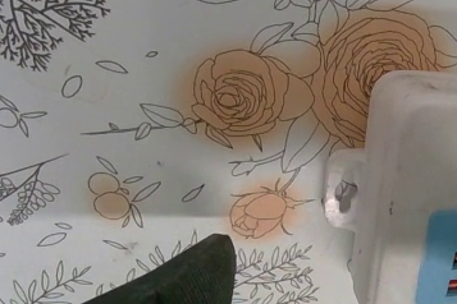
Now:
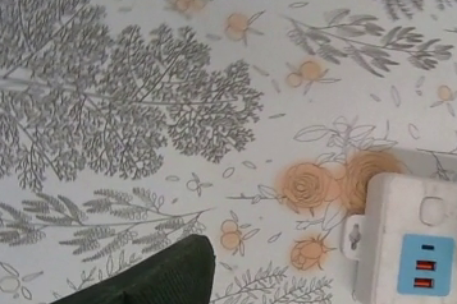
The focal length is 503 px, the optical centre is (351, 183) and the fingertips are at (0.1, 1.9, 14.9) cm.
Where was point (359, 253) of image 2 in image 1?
[354, 218]
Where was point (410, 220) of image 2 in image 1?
[446, 187]
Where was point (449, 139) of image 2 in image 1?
out of view
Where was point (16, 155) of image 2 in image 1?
out of view
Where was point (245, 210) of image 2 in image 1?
[125, 152]
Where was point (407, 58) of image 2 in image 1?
out of view
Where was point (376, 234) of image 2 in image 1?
[378, 214]
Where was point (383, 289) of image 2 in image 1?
[388, 302]
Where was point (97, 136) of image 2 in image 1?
out of view
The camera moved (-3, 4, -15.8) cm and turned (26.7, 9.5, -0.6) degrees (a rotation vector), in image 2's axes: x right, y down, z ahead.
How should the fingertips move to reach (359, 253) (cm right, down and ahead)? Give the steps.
Match in image 1: (354, 218)
Lens distortion: small
With the camera's turn undone = (354, 218) rotated by (-26.7, -9.5, 0.6) degrees = (260, 484)
Disparity in y = 484 - 253 = 231 px
Pixels from centre = 484 - 183 = 301 px
Depth = (focal length * move down - pixels from centre * move ahead) / disparity = (503 * 4 - 301 * (-15.8)) / 231 = (2012 - (-4755.8)) / 231 = 6767.8 / 231 = 29.3 cm
Right of the camera = (x - centre x) * depth / focal length = (359 - 351) * 29.3 / 503 = 0.5 cm
Down from the camera = (y - centre y) * depth / focal length = (253 - 183) * 29.3 / 503 = 4.1 cm
From the fingertips = (right, down, depth) - fingertips = (0.5, 4.1, 29.3) - (0.1, 1.9, 14.9) = (0.4, 2.2, 14.4) cm
Would closing now pinch that exact spot? no
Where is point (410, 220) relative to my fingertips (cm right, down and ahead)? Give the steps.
Match in image 1: (446, 187)
Lens distortion: small
With the camera's turn undone = (446, 187) rotated by (-26.7, -9.5, 0.6) degrees = (365, 440)
Disparity in y = 440 - 220 = 220 px
Pixels from centre = 440 - 183 = 257 px
Depth = (focal length * move down - pixels from centre * move ahead) / disparity = (503 * 4 - 257 * (-15.8)) / 220 = (2012 - (-4060.6)) / 220 = 6072.6 / 220 = 27.6 cm
Right of the camera = (x - centre x) * depth / focal length = (410 - 351) * 27.6 / 503 = 3.2 cm
Down from the camera = (y - centre y) * depth / focal length = (220 - 183) * 27.6 / 503 = 2.0 cm
From the fingertips = (right, down, depth) - fingertips = (3.2, 2.0, 27.6) - (0.1, 1.9, 14.9) = (3.1, 0.1, 12.7) cm
Would closing now pinch that exact spot? no
